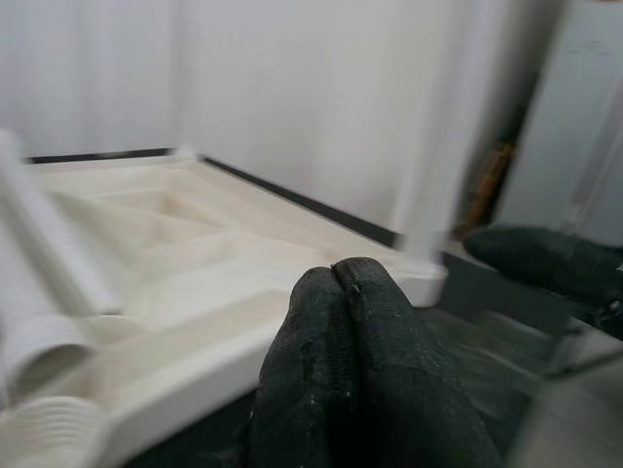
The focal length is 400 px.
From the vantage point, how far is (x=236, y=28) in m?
0.808

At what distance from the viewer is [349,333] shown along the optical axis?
0.224 feet

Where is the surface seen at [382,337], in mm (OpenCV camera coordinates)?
(10, 17, 64)

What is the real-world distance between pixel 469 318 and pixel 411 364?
344 millimetres

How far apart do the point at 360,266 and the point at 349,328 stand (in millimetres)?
19

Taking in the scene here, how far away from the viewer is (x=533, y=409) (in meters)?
0.289

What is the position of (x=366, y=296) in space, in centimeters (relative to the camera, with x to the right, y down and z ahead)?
(0.9, 1.2, 7.4)

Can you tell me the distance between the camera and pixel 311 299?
0.075m

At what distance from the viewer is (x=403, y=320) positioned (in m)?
0.069

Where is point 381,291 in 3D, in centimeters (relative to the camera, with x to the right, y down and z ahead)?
(1.2, 1.1, 7.6)

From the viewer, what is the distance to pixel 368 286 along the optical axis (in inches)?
3.01

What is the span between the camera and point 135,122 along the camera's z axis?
786mm

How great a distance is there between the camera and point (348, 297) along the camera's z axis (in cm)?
7.6

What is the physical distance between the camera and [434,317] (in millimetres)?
367
